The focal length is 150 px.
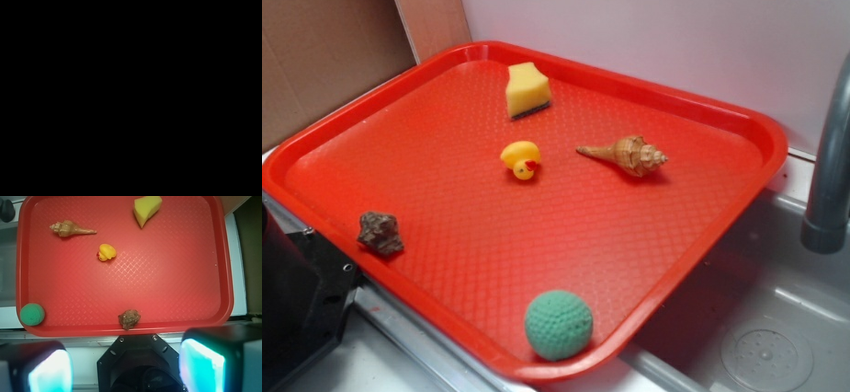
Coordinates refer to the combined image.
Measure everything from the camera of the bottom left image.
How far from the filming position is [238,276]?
29.8 cm

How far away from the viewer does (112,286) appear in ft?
0.918

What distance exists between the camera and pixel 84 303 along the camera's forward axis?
0.905 feet

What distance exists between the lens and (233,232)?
0.303 meters

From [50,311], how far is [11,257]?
0.140m

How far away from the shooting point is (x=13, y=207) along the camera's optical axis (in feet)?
0.936

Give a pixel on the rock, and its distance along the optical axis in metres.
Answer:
(129, 319), 0.250 metres

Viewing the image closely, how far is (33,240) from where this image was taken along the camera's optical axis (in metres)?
0.279

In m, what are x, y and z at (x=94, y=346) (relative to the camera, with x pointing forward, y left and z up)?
(0.272, 0.067, -0.096)

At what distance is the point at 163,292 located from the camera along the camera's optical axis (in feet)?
0.933

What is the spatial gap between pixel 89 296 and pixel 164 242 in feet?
0.578

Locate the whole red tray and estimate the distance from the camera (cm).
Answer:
[126, 330], 26.2 cm

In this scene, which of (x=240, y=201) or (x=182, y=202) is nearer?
(x=240, y=201)

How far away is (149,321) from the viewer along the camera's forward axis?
0.918 feet

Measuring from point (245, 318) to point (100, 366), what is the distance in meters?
0.301

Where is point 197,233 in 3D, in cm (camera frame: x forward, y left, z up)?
(29.5, -13.3, 12.1)

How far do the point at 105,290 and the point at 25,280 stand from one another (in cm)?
15.3
